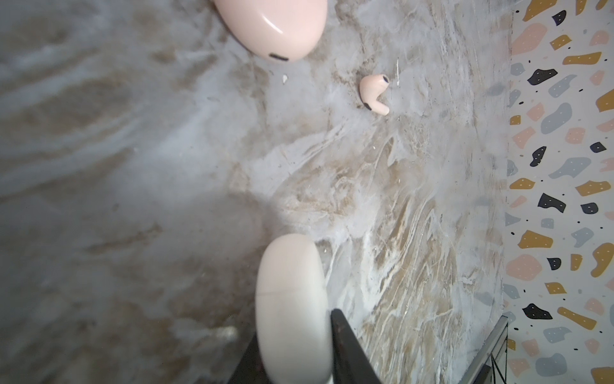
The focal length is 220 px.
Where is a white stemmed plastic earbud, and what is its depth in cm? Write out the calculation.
Location: (374, 84)
Edge pixels: (374, 75), (374, 111)
Size in the image = 111 - 75 = 36 px
Physical size ~ 2.1 cm
Depth = focal length * physical size / size in the image = 220 * 2.1 / 36 = 12.8 cm
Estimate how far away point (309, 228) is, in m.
0.112
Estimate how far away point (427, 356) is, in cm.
21.3
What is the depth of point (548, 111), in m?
0.482
